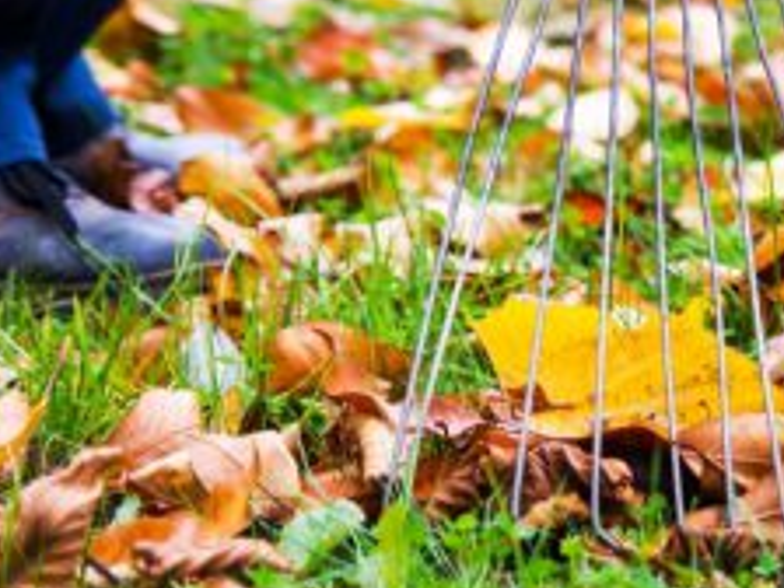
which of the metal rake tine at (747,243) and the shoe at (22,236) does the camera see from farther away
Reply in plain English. As for the metal rake tine at (747,243) and the shoe at (22,236), the farther away is the shoe.
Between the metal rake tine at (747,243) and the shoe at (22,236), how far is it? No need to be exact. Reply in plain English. Between the shoe at (22,236) and the metal rake tine at (747,243), the distance is 0.5 metres.
